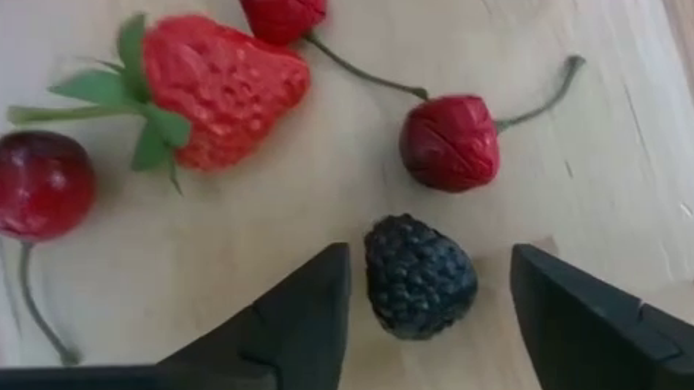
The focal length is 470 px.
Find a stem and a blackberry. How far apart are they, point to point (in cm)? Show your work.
Stem: pixel (573, 62), depth ~ 11.9 cm
Blackberry: pixel (421, 270), depth ~ 10.1 cm
Gap across the image ~ 6.3 cm
Depth gap = 11.9 - 10.1 = 1.8 cm
Distance = sqrt(gap across the image**2 + depth gap**2) = sqrt(6.3**2 + 1.8**2) = 6.6 cm
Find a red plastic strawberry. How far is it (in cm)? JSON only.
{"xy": [211, 82], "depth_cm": 9.0}
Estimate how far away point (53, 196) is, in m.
0.098
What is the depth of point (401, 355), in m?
0.114
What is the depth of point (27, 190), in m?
0.095
